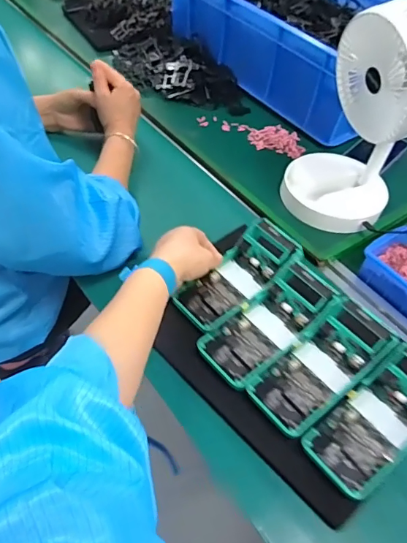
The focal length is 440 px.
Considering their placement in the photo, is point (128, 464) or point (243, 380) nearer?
point (128, 464)

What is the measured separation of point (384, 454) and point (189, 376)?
0.221 meters

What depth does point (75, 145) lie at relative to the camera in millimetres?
811

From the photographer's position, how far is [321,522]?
43.2 centimetres

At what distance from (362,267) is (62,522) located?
0.556 meters

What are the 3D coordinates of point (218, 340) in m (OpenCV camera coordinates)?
(0.017, 0.085, 0.535)

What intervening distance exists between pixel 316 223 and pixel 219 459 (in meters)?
0.393

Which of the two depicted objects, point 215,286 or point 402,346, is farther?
point 215,286

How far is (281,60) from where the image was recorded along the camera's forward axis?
32.01 inches

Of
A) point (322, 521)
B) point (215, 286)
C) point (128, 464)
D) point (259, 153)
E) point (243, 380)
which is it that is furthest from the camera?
point (259, 153)

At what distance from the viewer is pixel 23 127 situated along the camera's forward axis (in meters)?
0.440

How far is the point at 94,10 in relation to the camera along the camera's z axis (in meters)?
1.036

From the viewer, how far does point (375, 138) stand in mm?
621

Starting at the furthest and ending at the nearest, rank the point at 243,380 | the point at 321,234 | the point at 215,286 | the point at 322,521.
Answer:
the point at 321,234 → the point at 215,286 → the point at 243,380 → the point at 322,521

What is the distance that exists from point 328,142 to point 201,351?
1.623ft

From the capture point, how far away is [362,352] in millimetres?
521

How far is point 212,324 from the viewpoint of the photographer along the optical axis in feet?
1.806

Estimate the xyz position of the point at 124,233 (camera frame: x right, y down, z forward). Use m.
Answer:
(-0.107, -0.050, 0.577)

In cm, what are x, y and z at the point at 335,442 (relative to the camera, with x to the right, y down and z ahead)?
(13.8, 18.1, 47.0)

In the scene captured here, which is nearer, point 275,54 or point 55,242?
point 55,242

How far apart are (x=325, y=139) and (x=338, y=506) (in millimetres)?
612

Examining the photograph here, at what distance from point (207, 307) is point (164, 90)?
20.70 inches

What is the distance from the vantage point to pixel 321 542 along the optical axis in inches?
16.69
